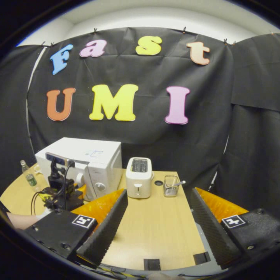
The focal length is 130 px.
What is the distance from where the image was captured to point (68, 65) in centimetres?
75.3

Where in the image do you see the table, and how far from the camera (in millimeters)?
[154, 229], 374 millimeters

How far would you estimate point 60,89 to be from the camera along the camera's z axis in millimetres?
823

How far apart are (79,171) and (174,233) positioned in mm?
478

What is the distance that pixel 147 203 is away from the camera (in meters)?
0.54

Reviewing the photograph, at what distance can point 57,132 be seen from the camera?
92.3cm

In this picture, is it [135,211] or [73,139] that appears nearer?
[135,211]

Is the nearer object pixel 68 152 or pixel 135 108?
pixel 68 152

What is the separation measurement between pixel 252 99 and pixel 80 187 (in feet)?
3.54

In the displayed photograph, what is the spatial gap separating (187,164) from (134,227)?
2.287 feet

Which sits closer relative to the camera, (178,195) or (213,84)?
(178,195)

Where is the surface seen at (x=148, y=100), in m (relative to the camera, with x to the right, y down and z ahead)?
(0.054, -0.325, 0.849)

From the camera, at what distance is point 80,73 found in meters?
0.79

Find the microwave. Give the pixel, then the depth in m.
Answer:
(92, 161), 0.480 m

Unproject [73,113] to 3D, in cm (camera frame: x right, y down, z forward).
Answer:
(-55.5, -24.2, 88.9)

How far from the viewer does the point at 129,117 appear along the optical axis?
0.89 meters

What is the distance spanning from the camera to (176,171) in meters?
0.95

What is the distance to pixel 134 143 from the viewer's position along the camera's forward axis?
0.92 meters

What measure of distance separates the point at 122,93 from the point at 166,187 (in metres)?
0.77
